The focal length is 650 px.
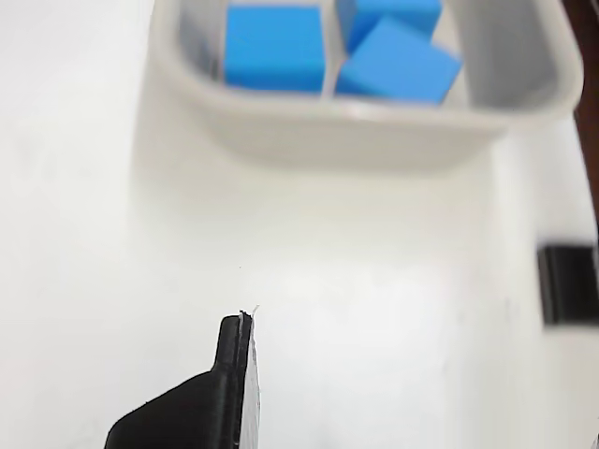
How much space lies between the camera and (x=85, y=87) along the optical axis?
34.7cm

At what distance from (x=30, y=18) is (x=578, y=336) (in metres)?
0.389

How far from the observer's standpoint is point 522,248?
0.340 m

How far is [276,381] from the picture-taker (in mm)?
295

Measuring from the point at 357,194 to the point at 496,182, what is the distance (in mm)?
82

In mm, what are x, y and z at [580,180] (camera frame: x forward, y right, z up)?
(363, 161, 29)

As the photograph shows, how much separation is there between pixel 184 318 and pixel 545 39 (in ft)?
0.749

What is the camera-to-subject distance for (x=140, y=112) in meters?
0.344

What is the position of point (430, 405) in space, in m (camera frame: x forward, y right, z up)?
(0.299, 0.055, -0.087)

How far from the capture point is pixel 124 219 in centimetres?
31.9

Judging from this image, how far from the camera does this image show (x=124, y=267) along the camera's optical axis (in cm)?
30.9

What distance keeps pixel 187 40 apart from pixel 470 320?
197 mm

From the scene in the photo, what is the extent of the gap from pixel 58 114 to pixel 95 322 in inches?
4.95

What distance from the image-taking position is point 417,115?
0.880 feet

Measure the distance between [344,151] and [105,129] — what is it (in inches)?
5.27

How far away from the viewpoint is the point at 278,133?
29.5 centimetres

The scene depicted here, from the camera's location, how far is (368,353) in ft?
1.005

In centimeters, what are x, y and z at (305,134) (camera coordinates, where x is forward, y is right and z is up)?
(29.4, -0.5, 4.2)
